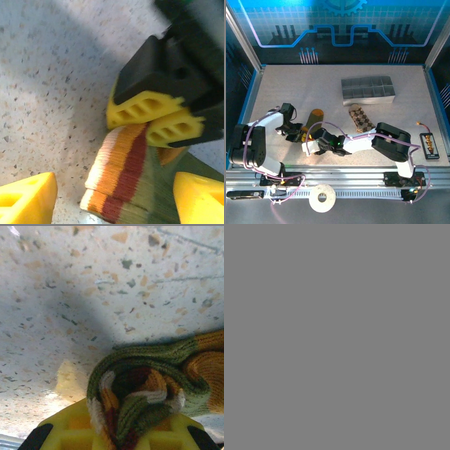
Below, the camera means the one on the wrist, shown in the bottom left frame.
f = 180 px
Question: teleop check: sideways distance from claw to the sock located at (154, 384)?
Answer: Estimate: 14 mm right.

